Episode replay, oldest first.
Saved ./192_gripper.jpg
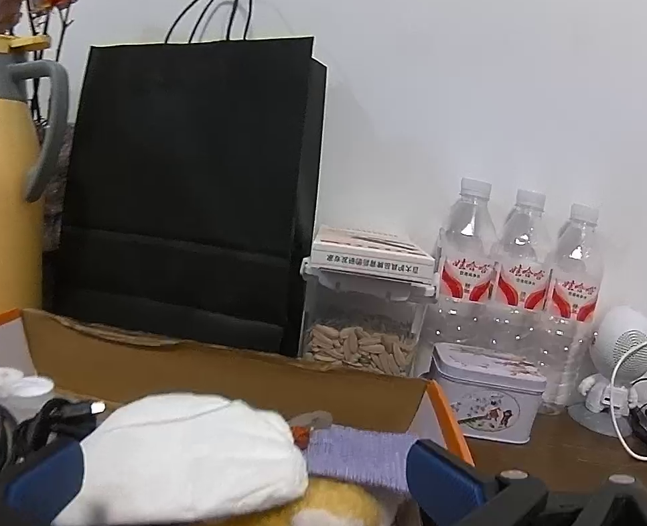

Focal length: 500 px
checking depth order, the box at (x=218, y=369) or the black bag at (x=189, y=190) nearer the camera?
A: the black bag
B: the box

B

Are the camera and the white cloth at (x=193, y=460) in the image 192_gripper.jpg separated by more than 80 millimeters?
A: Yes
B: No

A

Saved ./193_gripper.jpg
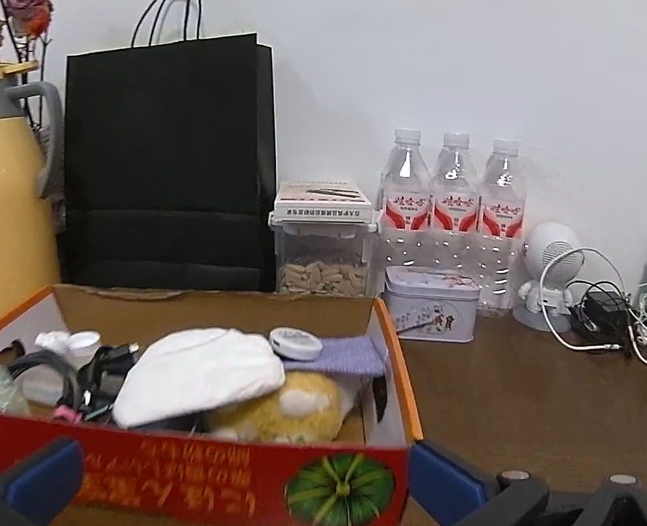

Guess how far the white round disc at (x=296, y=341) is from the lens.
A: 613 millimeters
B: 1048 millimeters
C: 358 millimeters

C

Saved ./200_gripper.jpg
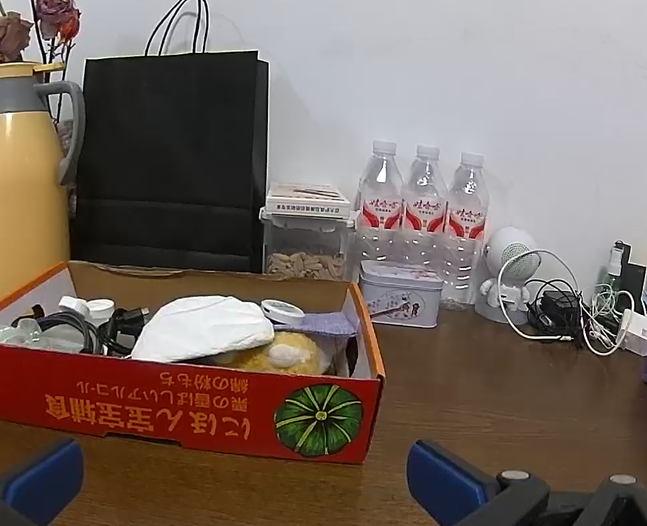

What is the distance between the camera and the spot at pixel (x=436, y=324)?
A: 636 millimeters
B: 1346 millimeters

A

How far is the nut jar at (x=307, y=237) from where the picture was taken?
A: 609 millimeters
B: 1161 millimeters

A

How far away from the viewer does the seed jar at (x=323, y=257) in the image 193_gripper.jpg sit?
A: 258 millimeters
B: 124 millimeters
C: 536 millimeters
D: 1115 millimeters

C

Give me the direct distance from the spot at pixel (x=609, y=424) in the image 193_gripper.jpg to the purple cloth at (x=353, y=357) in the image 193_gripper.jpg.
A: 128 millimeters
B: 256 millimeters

B

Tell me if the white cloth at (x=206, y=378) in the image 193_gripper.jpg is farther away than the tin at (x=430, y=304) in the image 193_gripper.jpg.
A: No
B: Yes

A

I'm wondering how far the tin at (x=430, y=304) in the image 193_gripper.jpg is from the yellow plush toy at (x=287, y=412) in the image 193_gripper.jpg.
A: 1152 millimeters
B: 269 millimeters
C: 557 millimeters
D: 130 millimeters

B

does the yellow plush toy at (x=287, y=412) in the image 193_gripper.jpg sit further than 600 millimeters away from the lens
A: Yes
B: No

B

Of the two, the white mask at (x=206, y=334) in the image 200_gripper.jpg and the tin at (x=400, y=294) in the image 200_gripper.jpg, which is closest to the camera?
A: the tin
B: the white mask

B

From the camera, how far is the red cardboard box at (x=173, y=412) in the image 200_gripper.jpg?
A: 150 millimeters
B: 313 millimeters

B

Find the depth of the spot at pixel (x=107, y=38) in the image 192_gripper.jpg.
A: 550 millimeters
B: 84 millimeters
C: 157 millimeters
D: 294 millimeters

A

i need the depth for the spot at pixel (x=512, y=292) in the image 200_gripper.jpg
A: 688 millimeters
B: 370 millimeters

A

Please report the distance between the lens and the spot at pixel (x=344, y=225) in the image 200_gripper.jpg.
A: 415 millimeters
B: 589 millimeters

B

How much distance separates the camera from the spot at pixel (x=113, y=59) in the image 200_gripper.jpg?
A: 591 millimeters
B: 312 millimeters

A

